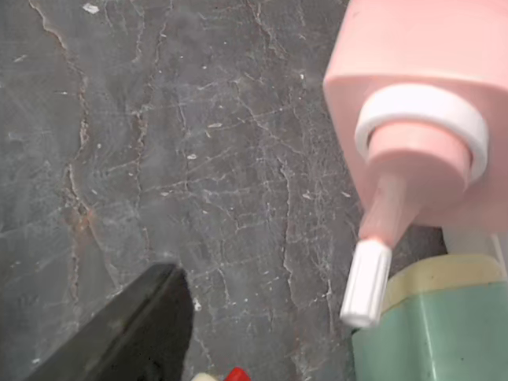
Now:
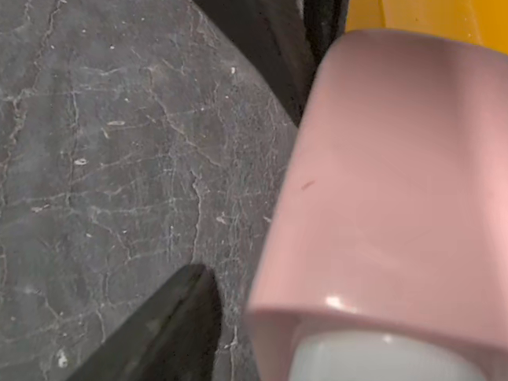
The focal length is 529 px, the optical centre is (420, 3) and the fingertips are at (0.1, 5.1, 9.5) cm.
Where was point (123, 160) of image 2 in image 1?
[224, 154]
